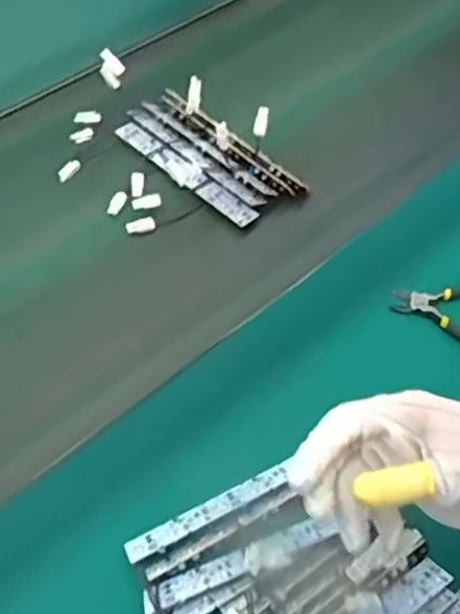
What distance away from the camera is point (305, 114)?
878 mm

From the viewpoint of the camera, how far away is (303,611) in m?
0.41

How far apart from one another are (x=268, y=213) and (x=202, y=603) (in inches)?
14.70

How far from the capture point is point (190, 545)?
1.454 ft

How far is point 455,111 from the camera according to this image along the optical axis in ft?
2.69

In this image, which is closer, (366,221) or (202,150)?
(202,150)

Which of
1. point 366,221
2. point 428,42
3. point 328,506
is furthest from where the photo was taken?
point 366,221

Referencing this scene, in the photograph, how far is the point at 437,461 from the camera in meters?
0.33

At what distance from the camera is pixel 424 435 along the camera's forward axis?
33.7 centimetres

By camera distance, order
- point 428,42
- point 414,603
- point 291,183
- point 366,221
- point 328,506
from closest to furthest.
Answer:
1. point 328,506
2. point 414,603
3. point 291,183
4. point 428,42
5. point 366,221

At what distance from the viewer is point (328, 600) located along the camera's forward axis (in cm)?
41.6

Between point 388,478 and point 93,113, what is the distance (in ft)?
1.74

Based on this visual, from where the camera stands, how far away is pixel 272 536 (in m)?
0.43

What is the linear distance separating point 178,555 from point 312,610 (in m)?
0.10

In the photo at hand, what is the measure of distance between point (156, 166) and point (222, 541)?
1.289 feet

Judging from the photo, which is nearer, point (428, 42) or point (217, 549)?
point (217, 549)

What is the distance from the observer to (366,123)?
865 millimetres

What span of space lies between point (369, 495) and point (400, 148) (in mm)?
648

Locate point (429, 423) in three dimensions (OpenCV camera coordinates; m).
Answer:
(0.107, 0.062, 0.337)

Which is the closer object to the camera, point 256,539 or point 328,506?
point 328,506

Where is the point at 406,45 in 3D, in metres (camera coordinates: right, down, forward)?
(0.224, -0.330, 0.819)

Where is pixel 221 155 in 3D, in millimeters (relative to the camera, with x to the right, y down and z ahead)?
(-8, -157, 671)

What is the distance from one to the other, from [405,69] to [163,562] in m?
0.67
